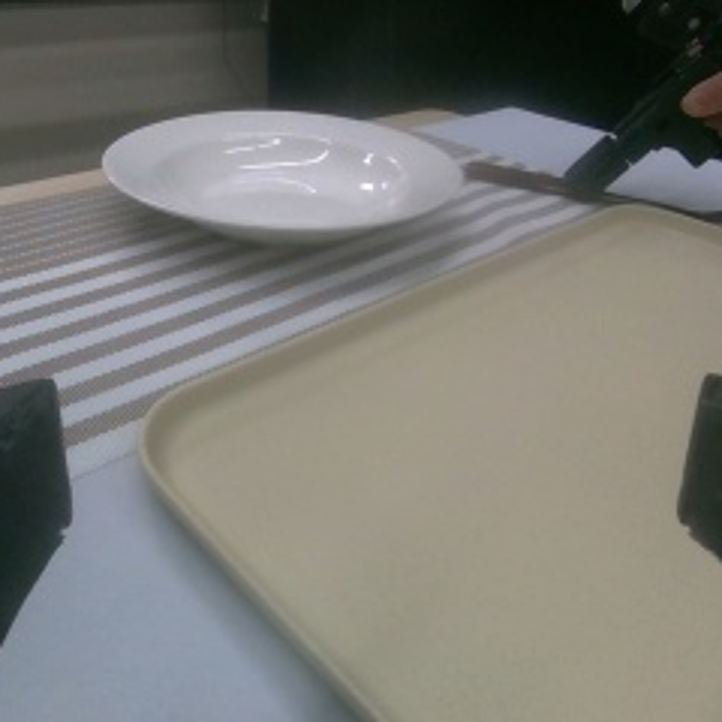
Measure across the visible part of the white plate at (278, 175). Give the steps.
Actual size ≈ 20.1 cm
Opposite edges: (109, 177), (461, 177)
Apparent size = 461 − 109 = 352 px
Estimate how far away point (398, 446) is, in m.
0.232
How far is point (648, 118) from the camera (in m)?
0.406
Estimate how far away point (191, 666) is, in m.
0.163
